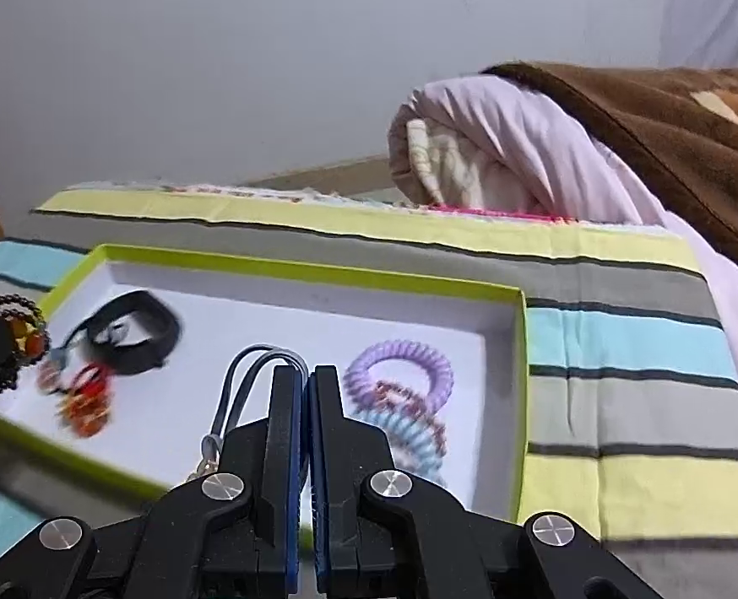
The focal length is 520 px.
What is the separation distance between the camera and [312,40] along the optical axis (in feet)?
3.766

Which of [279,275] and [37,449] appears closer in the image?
[37,449]

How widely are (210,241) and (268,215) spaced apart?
51 mm

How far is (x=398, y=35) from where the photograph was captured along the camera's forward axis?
1.197 m

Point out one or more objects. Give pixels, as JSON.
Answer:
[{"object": "blue coil tie", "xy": [412, 429]}, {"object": "purple coil tie", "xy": [401, 369]}, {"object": "black band", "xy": [130, 330]}, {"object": "grey cord bracelet", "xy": [251, 374]}]

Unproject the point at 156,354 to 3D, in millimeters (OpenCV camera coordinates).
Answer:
(-118, 33, 273)

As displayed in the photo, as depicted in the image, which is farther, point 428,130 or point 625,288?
point 428,130

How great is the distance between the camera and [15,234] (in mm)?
400

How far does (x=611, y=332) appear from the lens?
0.287 meters

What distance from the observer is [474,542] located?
2.78 inches

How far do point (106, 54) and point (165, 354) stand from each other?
108.1cm

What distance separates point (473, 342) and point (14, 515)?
26.3cm

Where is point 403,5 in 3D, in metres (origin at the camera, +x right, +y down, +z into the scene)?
(0.105, -0.726, 1.148)

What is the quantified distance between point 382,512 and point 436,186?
1.910 ft

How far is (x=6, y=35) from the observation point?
89.3 centimetres

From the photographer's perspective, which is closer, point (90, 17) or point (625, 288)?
point (625, 288)

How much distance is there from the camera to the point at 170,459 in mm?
233

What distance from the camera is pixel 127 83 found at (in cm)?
107.9
